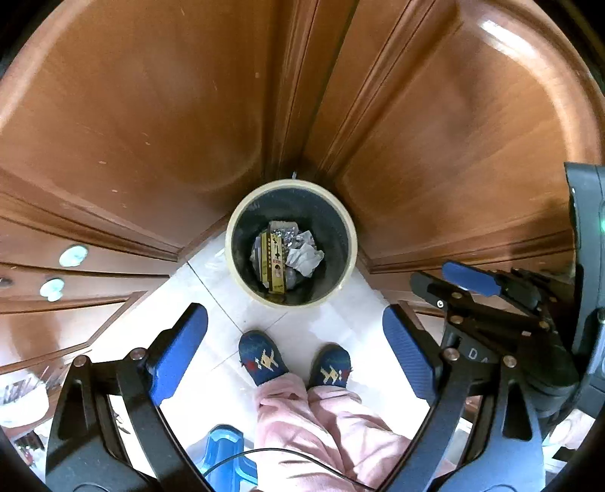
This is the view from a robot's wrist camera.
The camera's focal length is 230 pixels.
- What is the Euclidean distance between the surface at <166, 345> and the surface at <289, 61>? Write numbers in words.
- twenty-six centimetres
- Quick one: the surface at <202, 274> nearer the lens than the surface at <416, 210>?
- no
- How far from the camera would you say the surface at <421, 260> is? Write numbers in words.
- thirty-seven centimetres
